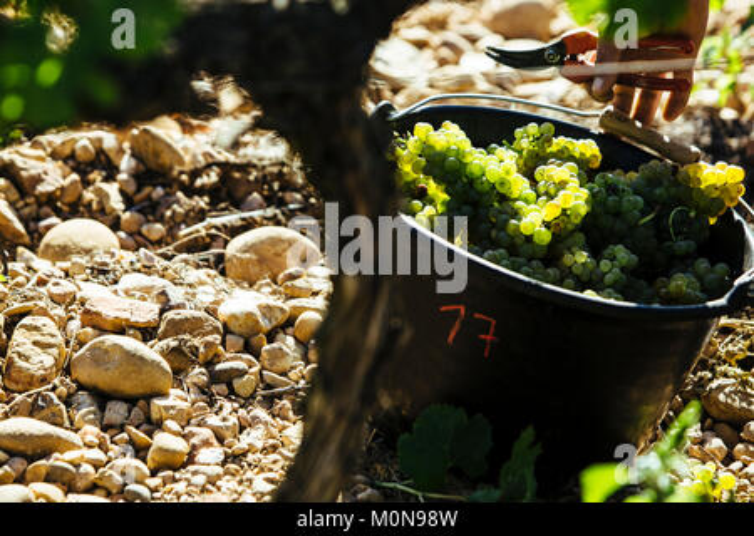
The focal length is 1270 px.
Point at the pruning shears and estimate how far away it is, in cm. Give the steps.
Location: (585, 56)
Edge pixels: (486, 52), (692, 61)
Size in the image = sqrt((692 - 486)**2 + (61 - 52)**2) = 206 px
True size ~ 18.5 cm
Depth = focal length * true size / size in the image = 1270 * 18.5 / 206 = 114.1 cm
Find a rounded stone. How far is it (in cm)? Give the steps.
Location: (121, 367)
Edge pixels: (72, 359), (171, 377)
Size in the image = sqrt((171 - 72)**2 + (377 - 359)**2) = 101 px
True size ~ 8.8 cm
Depth = focal length * true size / size in the image = 1270 * 8.8 / 101 = 110.7 cm
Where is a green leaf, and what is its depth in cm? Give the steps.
Location: (429, 446)
Edge pixels: (416, 486), (446, 406)
Size in the image = sqrt((446 - 416)**2 + (486 - 406)**2) = 85 px
True size ~ 6.8 cm
Depth = focal length * true size / size in the image = 1270 * 6.8 / 85 = 101.6 cm
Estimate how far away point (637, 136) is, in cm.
113.1
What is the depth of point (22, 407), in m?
1.077
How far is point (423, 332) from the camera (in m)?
1.018
